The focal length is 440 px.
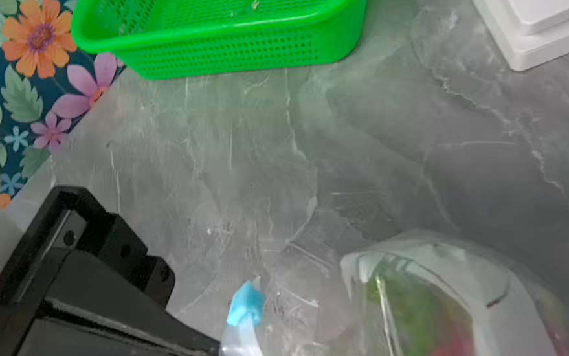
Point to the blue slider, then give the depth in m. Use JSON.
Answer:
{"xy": [244, 301], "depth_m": 0.150}

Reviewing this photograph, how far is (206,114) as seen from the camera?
55.2 centimetres

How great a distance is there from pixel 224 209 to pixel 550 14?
0.329 meters

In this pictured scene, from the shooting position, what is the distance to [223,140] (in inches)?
20.51

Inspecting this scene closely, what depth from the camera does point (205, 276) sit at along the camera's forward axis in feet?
1.432

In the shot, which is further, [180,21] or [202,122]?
[180,21]

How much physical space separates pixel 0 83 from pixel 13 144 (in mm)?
87

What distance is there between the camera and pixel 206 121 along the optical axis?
54.5cm

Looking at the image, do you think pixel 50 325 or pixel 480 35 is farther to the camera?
pixel 480 35

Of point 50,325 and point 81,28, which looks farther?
point 81,28

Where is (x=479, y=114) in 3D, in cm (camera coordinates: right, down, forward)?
(18.0, -5.1, 42.7)

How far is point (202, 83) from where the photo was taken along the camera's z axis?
1.910ft

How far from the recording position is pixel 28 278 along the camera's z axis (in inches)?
5.98

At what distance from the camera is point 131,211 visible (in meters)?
0.517

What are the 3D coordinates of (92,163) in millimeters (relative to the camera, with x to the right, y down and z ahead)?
(-259, -16, 583)

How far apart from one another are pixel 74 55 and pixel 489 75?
563mm

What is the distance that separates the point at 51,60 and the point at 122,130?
167 millimetres

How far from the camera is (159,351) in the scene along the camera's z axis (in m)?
0.136
